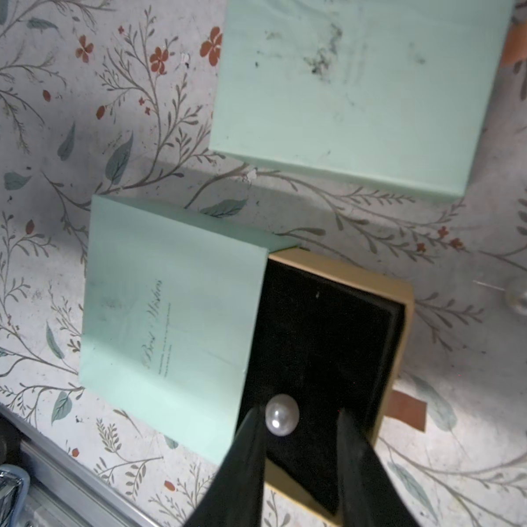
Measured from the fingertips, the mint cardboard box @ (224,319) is 2 inches away.
